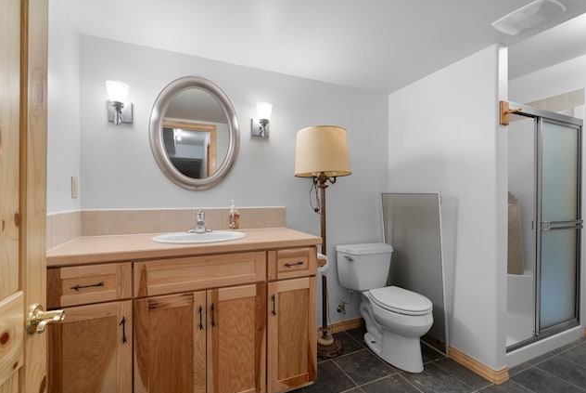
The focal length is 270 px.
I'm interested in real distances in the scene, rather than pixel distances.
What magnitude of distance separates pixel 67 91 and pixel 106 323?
1.25 m

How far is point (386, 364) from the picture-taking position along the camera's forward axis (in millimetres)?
1990

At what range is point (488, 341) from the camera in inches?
72.4

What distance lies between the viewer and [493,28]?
1.67 meters

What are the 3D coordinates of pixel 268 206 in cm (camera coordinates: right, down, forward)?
(-20, 8, 222)

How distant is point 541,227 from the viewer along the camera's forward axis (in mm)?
2170

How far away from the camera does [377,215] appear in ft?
8.76

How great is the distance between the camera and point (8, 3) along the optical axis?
55 cm

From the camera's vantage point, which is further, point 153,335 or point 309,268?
point 309,268

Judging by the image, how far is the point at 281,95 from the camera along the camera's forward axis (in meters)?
2.27

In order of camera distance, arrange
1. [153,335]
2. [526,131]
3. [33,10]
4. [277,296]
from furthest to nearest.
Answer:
[526,131] → [277,296] → [153,335] → [33,10]

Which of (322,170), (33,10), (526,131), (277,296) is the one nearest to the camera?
(33,10)

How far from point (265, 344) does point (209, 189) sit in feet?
3.65

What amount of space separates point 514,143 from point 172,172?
2.81m

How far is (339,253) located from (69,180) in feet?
6.47

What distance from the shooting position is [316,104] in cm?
240

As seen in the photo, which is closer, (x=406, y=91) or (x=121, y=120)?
(x=121, y=120)

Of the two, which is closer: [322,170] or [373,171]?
[322,170]

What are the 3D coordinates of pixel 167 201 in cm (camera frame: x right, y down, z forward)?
(-88, 3, 192)

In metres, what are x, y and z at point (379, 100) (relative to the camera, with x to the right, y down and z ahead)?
(0.86, -0.94, 2.70)

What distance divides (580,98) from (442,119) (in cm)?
124

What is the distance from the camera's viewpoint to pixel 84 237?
66.6 inches

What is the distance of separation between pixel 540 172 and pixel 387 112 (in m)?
1.34
